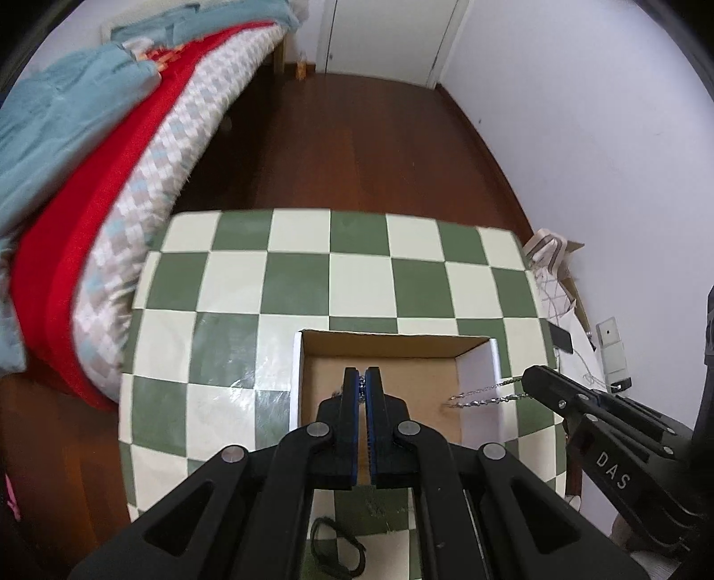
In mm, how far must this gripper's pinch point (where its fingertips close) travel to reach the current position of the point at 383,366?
147

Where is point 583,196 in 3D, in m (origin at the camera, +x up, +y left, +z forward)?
(0.368, -0.776, 0.658)

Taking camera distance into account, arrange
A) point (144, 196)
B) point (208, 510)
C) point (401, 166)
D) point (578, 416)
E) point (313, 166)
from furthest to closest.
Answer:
point (401, 166) > point (313, 166) > point (144, 196) > point (578, 416) > point (208, 510)

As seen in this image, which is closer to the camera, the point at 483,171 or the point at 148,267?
the point at 148,267

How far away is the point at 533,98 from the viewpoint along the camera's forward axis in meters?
0.758

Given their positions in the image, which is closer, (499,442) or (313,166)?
(499,442)

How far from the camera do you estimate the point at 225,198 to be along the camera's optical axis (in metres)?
0.843

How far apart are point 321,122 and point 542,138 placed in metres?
1.024

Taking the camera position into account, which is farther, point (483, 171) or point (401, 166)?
point (483, 171)

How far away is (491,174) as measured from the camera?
3.874 feet

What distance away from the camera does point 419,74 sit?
4.864 ft

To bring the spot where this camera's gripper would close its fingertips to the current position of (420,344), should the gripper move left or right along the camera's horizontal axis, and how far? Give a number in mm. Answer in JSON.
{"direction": "right", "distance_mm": 55}

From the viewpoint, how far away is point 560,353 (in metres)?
0.592

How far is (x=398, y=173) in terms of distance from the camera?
104.0 cm

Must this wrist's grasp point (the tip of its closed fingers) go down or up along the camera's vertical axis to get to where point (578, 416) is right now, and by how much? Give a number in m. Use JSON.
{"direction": "down", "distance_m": 0.024}

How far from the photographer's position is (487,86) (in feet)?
3.419

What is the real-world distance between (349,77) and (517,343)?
2.035m

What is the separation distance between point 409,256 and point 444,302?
71mm

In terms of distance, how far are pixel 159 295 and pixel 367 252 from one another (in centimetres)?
25.7

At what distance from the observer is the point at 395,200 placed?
38.12 inches

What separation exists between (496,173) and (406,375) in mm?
1298

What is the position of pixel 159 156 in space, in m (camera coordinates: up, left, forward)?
(0.256, 0.351, 0.333)

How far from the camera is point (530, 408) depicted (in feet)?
0.917

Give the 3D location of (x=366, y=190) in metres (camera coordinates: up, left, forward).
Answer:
(0.420, -0.025, 0.964)

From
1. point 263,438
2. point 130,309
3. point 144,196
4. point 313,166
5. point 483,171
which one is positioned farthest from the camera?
point 483,171

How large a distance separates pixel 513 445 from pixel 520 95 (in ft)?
4.574

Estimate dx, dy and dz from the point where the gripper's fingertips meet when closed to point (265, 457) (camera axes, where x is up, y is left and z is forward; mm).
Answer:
(-10, 27, -64)
